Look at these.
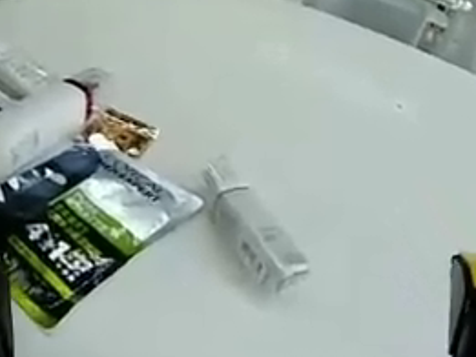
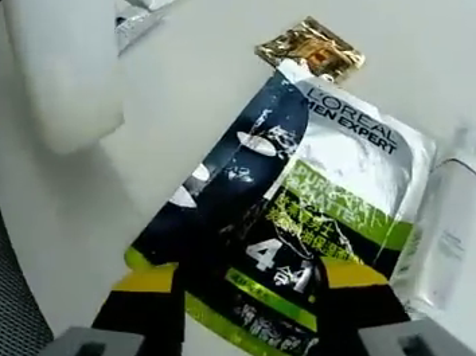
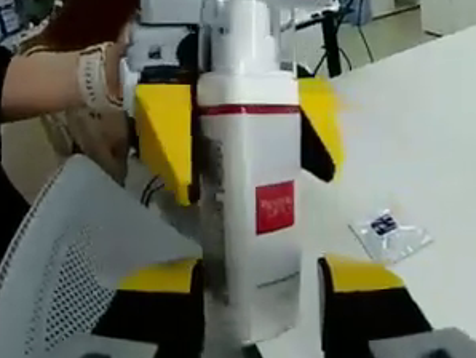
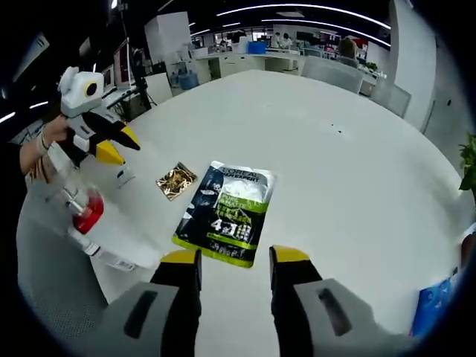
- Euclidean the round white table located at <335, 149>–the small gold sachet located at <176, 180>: 330 millimetres
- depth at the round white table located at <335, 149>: 287 millimetres
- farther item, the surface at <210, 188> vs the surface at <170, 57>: the surface at <170, 57>
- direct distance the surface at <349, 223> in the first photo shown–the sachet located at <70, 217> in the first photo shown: 224 millimetres
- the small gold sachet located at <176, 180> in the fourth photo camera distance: 270 millimetres
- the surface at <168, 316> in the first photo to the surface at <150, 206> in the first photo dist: 94 millimetres
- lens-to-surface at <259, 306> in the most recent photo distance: 131 millimetres
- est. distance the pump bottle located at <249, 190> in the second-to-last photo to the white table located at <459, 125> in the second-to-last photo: 431 millimetres
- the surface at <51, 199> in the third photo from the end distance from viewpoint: 146 millimetres
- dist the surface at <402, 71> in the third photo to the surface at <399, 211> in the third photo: 374 millimetres
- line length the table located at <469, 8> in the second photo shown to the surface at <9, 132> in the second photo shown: 544 millimetres
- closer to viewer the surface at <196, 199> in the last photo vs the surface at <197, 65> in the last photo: the surface at <196, 199> in the last photo
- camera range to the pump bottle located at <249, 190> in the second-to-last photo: 96 millimetres
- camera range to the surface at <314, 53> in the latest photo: 2180 millimetres
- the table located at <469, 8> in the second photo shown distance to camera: 238 millimetres
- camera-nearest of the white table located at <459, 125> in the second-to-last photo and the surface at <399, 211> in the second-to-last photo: the surface at <399, 211> in the second-to-last photo
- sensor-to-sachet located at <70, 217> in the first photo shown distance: 250 millimetres
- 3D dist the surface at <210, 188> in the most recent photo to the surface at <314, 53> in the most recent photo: 3625 millimetres
